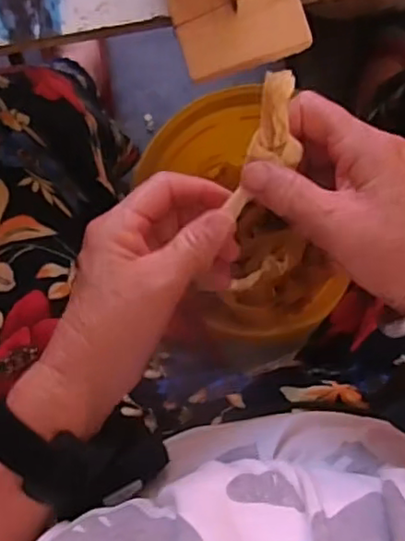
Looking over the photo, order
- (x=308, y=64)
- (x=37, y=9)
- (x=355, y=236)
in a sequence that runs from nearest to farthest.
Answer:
(x=355, y=236), (x=37, y=9), (x=308, y=64)

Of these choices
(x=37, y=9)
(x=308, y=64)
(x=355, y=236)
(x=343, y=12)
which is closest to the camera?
(x=355, y=236)

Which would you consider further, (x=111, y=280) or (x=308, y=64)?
(x=308, y=64)

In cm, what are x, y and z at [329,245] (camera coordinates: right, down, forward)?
(6.2, -1.2, 30.4)

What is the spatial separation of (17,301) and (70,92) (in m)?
0.184

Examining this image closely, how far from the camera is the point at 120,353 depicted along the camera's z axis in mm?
318

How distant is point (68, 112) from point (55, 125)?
0.081 ft

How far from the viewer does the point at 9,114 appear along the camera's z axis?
0.443 m

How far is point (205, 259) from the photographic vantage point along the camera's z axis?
328 mm

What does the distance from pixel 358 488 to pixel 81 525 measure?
13.2 centimetres

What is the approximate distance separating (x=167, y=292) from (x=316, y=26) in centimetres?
65.9

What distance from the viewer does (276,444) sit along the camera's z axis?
1.196ft

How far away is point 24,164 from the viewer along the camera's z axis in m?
0.437

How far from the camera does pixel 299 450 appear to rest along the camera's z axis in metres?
0.357

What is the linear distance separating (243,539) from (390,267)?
142 mm

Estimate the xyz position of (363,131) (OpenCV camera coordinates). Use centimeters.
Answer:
(8.1, -6.9, 31.1)

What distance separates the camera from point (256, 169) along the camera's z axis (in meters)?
0.315

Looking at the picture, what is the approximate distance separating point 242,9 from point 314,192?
0.133m

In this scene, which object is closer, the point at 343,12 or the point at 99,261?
the point at 99,261

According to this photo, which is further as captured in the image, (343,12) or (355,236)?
(343,12)

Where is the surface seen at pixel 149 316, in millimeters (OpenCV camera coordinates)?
(-27, 24, 320)

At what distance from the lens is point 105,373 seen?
0.317 metres

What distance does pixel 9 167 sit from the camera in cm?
43.6
